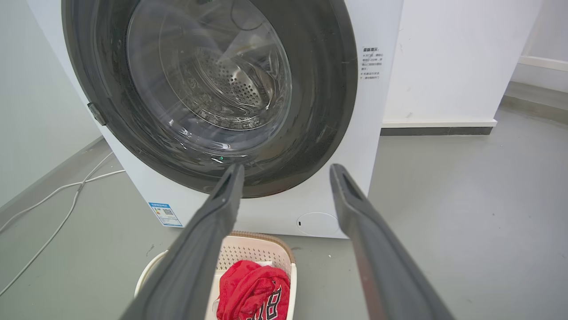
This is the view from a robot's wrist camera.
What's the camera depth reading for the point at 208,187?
48.0 cm.
